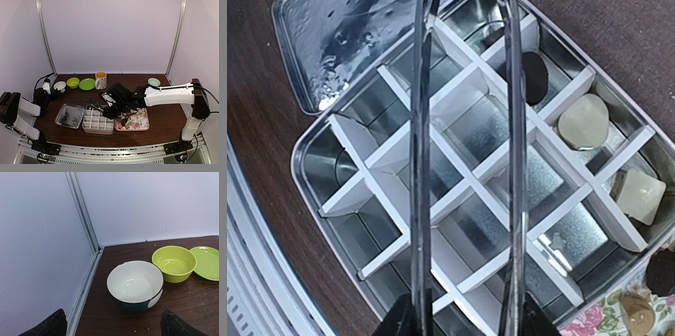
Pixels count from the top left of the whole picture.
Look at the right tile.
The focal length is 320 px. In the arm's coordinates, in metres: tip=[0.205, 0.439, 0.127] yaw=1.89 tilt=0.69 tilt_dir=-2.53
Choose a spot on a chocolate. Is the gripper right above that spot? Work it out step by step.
Chocolate: at (668, 271)
Going straight down, the gripper lands at: (494, 273)
Offset right in the picture: about 0.102 m
Offset up in the picture: about -0.013 m
Picture right, in the arm's axes = (cos(yaw), sin(yaw)) = (cos(1.89), sin(1.89)) = (-0.314, 0.949)
Picture up, in the arm's axes = (-sin(yaw), cos(yaw)) = (-0.949, -0.314)
Move = offset right * picture right + offset up * picture up = 0.102 * (-0.314, 0.949) + (-0.013) * (-0.949, -0.314) = (-0.020, 0.101) m
New position = tip + move = (0.205, 0.439) + (-0.020, 0.101) = (0.185, 0.540) m
Distance to move = sqrt((-0.020)^2 + 0.101^2) = 0.103 m
Lined up (within 0.02 m)? 0.103 >= 0.02, so no
